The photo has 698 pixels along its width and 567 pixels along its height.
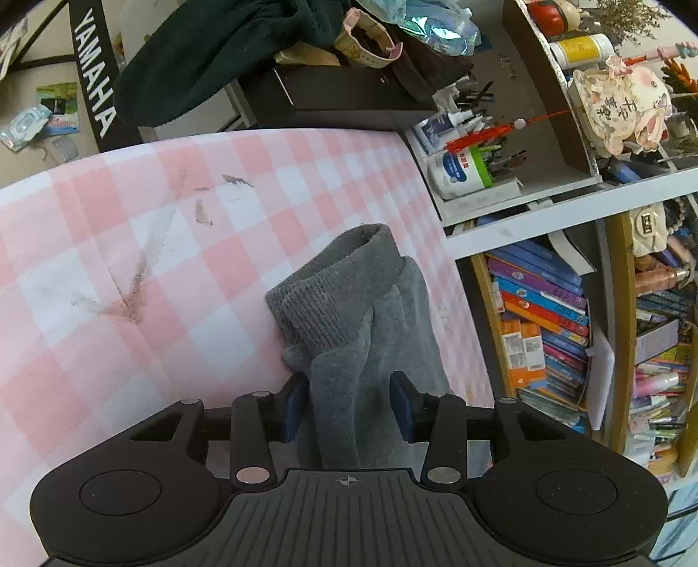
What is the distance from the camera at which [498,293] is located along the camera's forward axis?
0.577 metres

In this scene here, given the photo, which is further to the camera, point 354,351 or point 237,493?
point 354,351

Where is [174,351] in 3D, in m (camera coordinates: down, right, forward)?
(0.019, -0.068, 0.113)

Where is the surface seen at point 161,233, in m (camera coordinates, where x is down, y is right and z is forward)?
(-0.029, -0.078, 0.117)

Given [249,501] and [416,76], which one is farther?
[416,76]

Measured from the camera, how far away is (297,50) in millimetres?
213

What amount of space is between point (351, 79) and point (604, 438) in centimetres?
103.5

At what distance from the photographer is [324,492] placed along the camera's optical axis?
5.6 cm

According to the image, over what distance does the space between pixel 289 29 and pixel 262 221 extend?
15.6cm

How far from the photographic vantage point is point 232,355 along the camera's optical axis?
0.448 feet

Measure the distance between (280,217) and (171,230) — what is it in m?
0.073

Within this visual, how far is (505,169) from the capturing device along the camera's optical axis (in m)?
0.580

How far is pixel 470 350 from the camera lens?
503 mm

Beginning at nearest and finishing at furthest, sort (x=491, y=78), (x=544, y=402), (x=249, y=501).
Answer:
(x=249, y=501)
(x=491, y=78)
(x=544, y=402)

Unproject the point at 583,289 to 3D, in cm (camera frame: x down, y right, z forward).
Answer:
(-2.7, 51.3, 58.6)

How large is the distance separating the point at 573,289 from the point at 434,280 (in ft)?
1.197

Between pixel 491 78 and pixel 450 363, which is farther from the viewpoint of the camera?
pixel 491 78

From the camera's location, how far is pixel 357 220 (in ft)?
0.870

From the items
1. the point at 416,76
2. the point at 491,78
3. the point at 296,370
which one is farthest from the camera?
the point at 491,78

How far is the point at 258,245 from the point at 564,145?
697 mm

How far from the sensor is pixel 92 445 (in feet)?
0.245

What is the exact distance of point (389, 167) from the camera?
0.369m

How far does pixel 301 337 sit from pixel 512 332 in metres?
0.552
